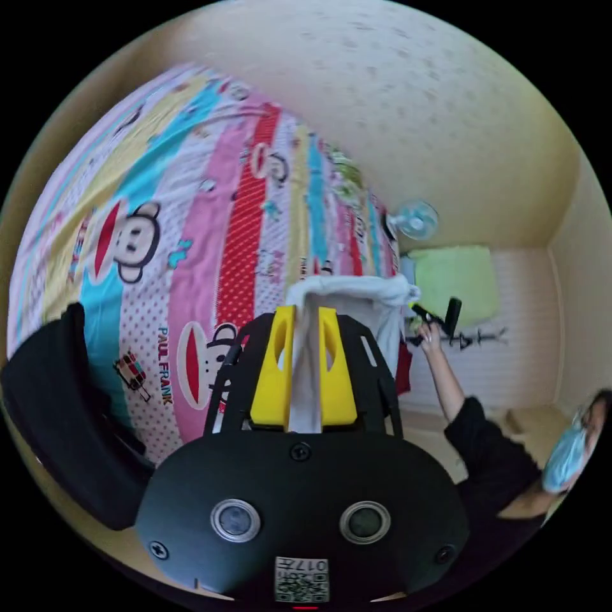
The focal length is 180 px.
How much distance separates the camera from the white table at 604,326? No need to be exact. I'd need a view that shows the white table, and this one doesn't.
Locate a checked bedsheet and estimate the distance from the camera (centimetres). I don't see any checked bedsheet in this image.
